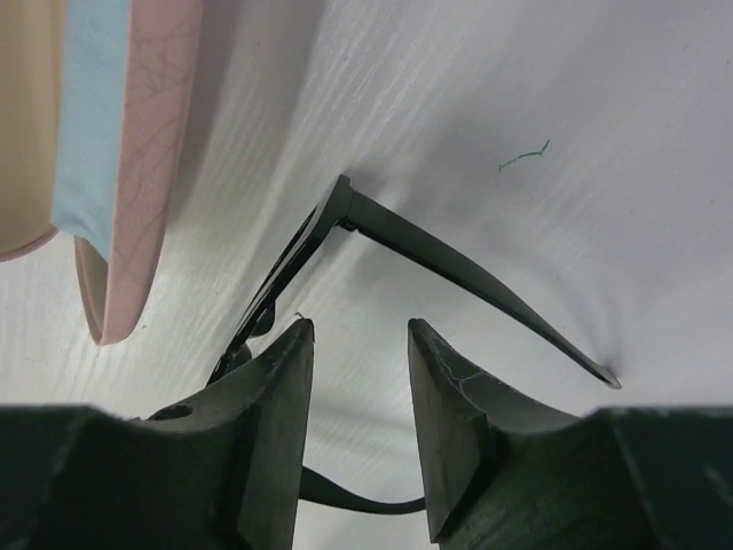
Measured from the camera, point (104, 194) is 6 in away.
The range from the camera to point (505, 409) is 3 in.
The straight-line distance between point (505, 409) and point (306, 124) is 4 in.
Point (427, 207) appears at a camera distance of 6 in.
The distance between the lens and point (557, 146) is 5 in.
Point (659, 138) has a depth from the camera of 5 in.
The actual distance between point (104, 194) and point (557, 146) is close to 6 in.
